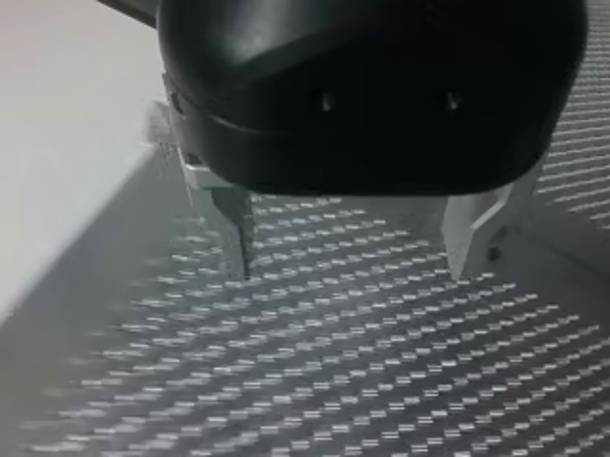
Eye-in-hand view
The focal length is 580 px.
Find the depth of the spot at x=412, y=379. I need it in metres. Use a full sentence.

The depth of the spot at x=412, y=379 is 0.38 metres.

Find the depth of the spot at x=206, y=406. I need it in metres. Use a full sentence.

The depth of the spot at x=206, y=406 is 0.33 metres.

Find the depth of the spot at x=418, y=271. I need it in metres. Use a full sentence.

The depth of the spot at x=418, y=271 is 0.45 metres.

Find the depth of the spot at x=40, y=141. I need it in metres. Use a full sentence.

The depth of the spot at x=40, y=141 is 0.41 metres.

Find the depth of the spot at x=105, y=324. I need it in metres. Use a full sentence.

The depth of the spot at x=105, y=324 is 0.34 metres.

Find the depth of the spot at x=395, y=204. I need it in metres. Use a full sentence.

The depth of the spot at x=395, y=204 is 0.49 metres.

